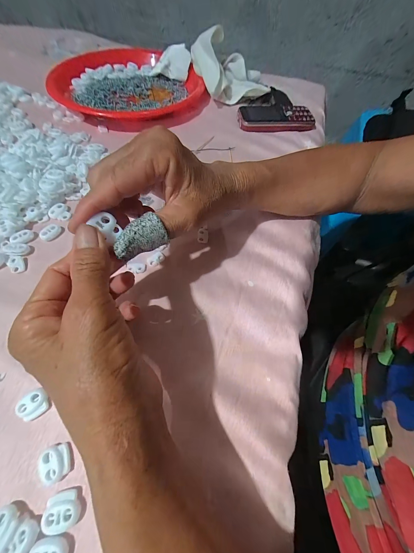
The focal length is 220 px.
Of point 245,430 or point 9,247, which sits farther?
point 9,247

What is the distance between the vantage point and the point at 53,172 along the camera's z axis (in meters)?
0.27

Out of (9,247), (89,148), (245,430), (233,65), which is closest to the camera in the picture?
(245,430)

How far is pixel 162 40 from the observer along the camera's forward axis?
26.38 inches

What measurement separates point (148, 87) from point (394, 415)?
55.3 cm

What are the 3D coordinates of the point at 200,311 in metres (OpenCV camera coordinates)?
(-0.007, 0.034, 0.213)

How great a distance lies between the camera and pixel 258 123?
0.35 m

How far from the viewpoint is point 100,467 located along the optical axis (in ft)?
0.32

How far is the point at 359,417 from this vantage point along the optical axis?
7.27 inches

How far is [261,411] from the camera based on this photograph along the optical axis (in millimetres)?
170

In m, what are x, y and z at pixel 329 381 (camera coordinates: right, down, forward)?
(0.128, 0.110, 0.231)

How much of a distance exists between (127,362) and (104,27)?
1031 mm

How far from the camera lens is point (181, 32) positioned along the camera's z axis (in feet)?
2.07

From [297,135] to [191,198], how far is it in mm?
305

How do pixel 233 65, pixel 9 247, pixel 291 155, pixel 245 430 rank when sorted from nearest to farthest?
pixel 245 430, pixel 9 247, pixel 291 155, pixel 233 65

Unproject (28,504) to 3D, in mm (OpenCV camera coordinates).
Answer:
(-116, 148, 144)

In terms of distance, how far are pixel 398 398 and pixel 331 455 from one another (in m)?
0.09

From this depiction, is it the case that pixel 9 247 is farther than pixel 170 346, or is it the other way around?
pixel 9 247

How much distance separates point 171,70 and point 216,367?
1.699ft

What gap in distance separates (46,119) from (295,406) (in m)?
0.51

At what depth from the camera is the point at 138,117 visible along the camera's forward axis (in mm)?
329

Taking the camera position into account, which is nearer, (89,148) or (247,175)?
(247,175)

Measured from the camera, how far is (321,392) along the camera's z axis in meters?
0.24
